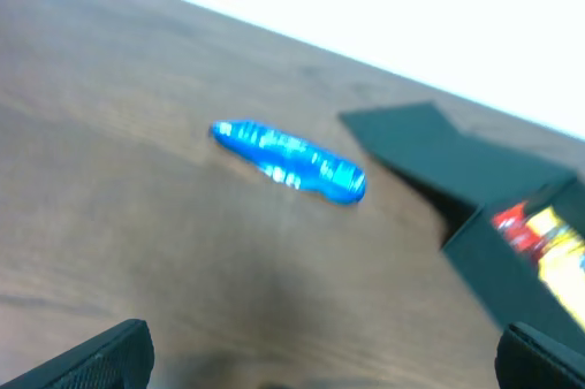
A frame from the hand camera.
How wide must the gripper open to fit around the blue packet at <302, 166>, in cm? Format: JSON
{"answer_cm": 5.3}
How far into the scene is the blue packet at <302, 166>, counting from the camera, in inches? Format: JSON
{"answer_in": 15.9}
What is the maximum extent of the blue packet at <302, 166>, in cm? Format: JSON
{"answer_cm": 18.0}
